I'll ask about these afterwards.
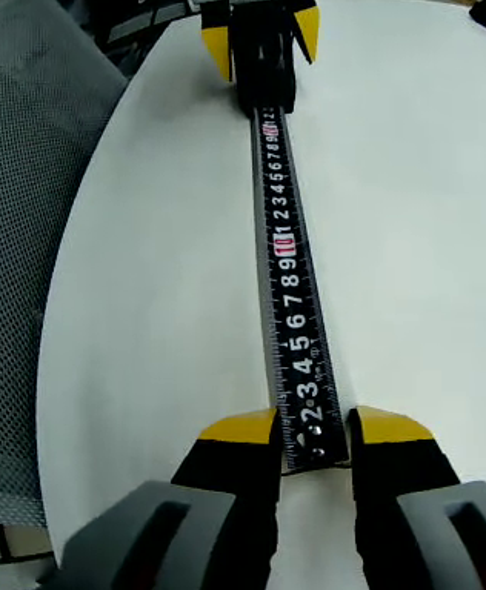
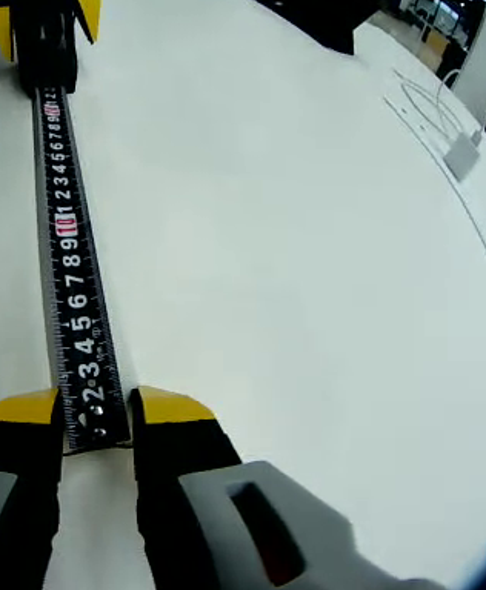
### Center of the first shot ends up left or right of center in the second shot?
Left

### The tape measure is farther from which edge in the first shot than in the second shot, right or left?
Left

